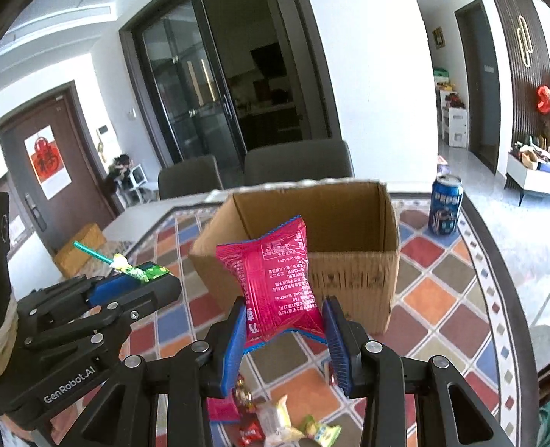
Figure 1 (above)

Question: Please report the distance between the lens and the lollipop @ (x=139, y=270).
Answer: 136 mm

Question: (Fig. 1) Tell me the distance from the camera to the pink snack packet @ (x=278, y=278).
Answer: 119 mm

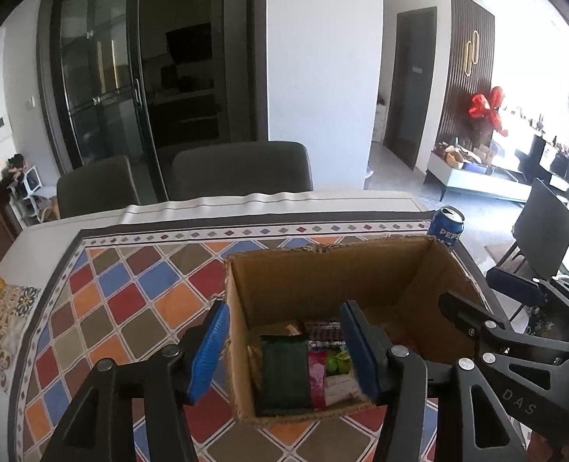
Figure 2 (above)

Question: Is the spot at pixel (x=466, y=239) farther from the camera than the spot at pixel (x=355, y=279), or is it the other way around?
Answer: the spot at pixel (x=466, y=239)

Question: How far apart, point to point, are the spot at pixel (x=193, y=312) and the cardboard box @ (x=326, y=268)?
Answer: 221 mm

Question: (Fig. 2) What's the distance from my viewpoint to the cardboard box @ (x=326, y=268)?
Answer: 239 mm

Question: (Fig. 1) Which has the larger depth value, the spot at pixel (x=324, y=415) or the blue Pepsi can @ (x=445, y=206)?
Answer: the blue Pepsi can @ (x=445, y=206)

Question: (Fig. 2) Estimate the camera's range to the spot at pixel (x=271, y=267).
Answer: 227 mm

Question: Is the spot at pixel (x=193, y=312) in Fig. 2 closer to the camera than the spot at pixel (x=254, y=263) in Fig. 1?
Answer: no

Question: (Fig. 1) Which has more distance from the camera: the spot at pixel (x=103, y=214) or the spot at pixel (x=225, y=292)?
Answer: the spot at pixel (x=103, y=214)

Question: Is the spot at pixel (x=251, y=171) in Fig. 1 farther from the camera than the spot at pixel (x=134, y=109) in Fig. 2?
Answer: no

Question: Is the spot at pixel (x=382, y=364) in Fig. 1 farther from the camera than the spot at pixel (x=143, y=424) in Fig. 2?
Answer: no

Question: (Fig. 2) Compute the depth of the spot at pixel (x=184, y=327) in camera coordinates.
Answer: 308 mm

